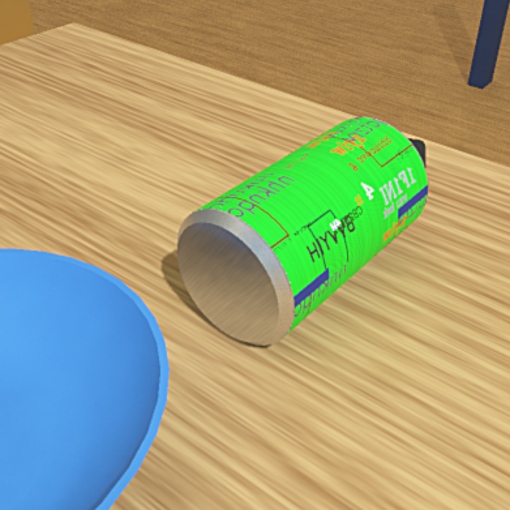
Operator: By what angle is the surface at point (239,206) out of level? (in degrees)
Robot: 4°.
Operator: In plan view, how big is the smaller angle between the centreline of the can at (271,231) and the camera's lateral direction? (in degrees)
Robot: 50°.
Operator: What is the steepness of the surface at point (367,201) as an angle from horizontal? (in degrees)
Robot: 53°.
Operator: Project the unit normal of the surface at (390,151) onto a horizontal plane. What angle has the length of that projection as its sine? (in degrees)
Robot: 32°.
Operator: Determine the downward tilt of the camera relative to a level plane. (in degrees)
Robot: 38°.
